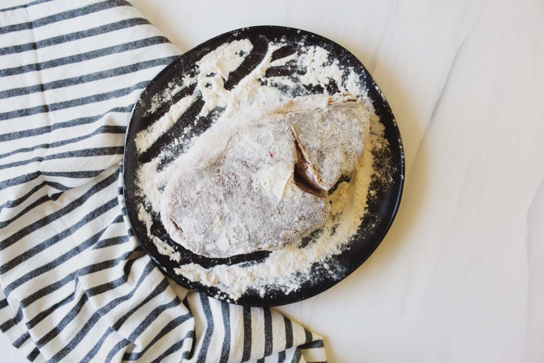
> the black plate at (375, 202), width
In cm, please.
27.2
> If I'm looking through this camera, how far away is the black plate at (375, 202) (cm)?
49.7
